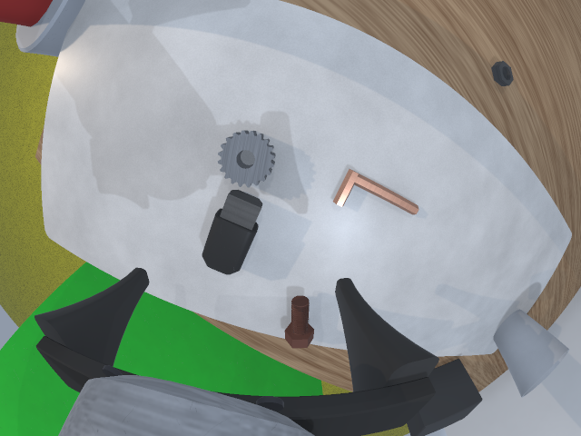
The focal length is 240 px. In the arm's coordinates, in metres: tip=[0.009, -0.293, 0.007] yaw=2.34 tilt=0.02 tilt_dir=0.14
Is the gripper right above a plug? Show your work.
Plug: at (231, 232)
Going straight down, the gripper lands at: (246, 248)
Gap right in the image ≈ -0.007 m
Gap up in the image ≈ 0.010 m
Image right, in the arm's axes = (cos(yaw), sin(yaw)) = (cos(2.34), sin(2.34)) = (-0.696, 0.718)
Image up, in the arm's axes = (-sin(yaw), cos(yaw)) = (-0.718, -0.696)
Move = gap right × image right + gap up × image up = -0.007 × (-0.696, 0.718) + 0.010 × (-0.718, -0.696) = (-0.002, -0.012) m
Target = tip + move = (0.009, -0.293) + (-0.002, -0.012) = (0.007, -0.305) m
Distance to move = √((-0.002)² + (-0.012)²) = 0.012 m
Lined up (within 0.02 m)? 0.012 < 0.02, so yes
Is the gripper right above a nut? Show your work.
Nut: at (498, 74)
Going straight down, the gripper lands at: (246, 248)
Gap right in the image ≈ 0.162 m
Gap up in the image ≈ 0.126 m
Image right, in the arm's axes = (cos(yaw), sin(yaw)) = (cos(2.34), sin(2.34)) = (-0.696, 0.718)
Image up, in the arm's axes = (-sin(yaw), cos(yaw)) = (-0.718, -0.696)
Move = gap right × image right + gap up × image up = 0.162 × (-0.696, 0.718) + 0.126 × (-0.718, -0.696) = (-0.203, 0.029) m
Target = tip + move = (0.009, -0.293) + (-0.203, 0.029) = (-0.194, -0.264) m
Distance to move = √((-0.203)² + 0.029²) = 0.205 m
Lined up (within 0.02 m)? 0.205 ≥ 0.02, so no
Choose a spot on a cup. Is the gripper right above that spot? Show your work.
Cup: at (516, 341)
Going straight down, the gripper lands at: (246, 248)
Gap right in the image ≈ 0.300 m
Gap up in the image ≈ -0.123 m
Image right, in the arm's axes = (cos(yaw), sin(yaw)) = (cos(2.34), sin(2.34)) = (-0.696, 0.718)
Image up, in the arm's axes = (-sin(yaw), cos(yaw)) = (-0.718, -0.696)
Move = gap right × image right + gap up × image up = 0.300 × (-0.696, 0.718) + (-0.123) × (-0.718, -0.696) = (-0.120, 0.301) m
Target = tip + move = (0.009, -0.293) + (-0.120, 0.301) = (-0.111, 0.008) m
Distance to move = √((-0.120)² + 0.301²) = 0.324 m
Lined up (within 0.02 m)? 0.324 ≥ 0.02, so no
